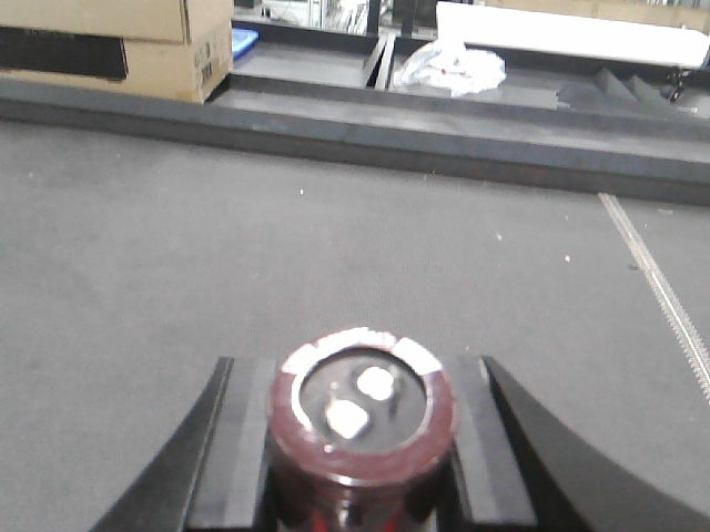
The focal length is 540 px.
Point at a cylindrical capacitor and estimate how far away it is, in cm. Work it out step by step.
Location: (361, 405)
Endpoints: (270, 430), (455, 430)
Span in the image = 455 - 270 = 185 px
True span ≈ 2.8 cm
Distance = focal length · true span / span in the image = 540 · 2.8 / 185 = 8.2 cm
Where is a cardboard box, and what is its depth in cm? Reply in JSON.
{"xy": [111, 50], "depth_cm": 88.9}
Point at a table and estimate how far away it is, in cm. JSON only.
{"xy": [166, 254], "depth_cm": 69.1}
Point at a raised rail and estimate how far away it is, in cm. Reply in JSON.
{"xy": [444, 137], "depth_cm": 88.3}
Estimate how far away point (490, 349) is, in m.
0.594
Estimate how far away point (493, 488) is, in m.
0.079
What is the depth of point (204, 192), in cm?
81.9
